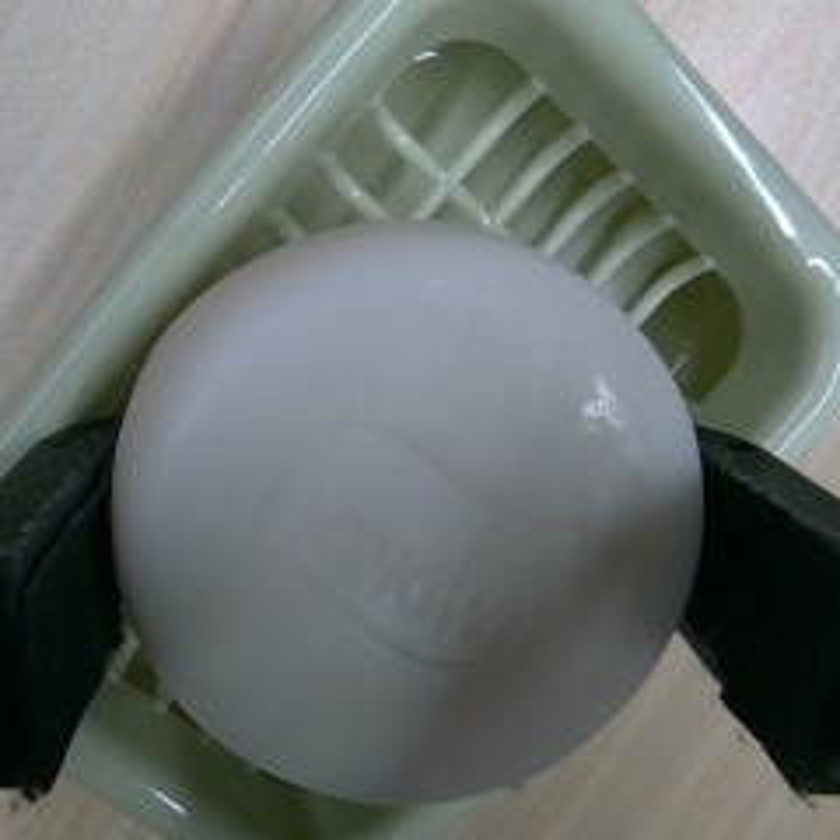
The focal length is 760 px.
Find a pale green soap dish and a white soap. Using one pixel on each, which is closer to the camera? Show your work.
Pale green soap dish: at (519, 117), depth ≈ 11.5 cm
White soap: at (407, 509), depth ≈ 7.4 cm
Comparison: 7.4 < 11.5
Closer: white soap
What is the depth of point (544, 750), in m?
0.080
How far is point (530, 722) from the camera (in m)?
0.079
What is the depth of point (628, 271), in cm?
12.4
